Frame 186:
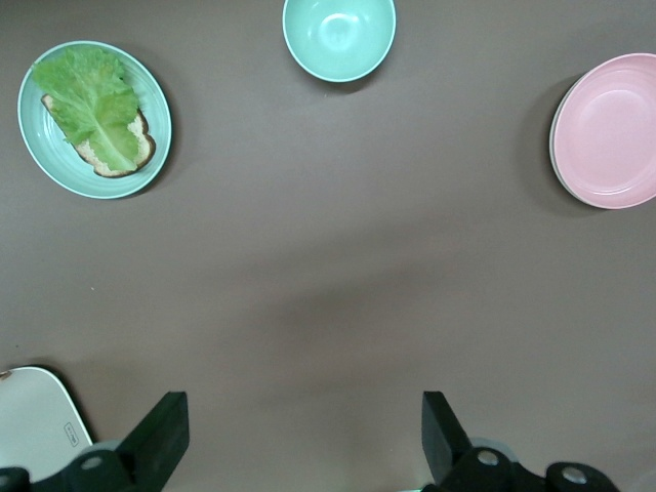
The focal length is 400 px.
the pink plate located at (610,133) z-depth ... 542 millimeters
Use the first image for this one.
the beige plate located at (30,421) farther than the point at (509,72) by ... 87 millimeters
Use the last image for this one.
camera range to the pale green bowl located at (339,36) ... 512 millimeters
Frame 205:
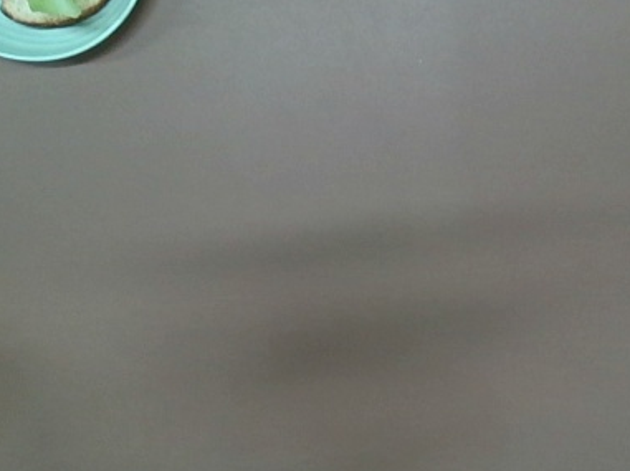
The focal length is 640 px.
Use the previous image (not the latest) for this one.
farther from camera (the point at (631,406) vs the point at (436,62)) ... the point at (631,406)
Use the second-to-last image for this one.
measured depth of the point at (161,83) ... 532 millimeters
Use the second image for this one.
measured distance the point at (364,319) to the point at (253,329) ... 103 millimeters
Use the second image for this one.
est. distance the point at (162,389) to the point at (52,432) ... 119 millimeters
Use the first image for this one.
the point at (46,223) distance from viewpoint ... 572 millimeters
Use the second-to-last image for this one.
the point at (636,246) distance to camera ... 583 millimeters
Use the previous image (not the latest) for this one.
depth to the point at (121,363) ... 620 millimeters
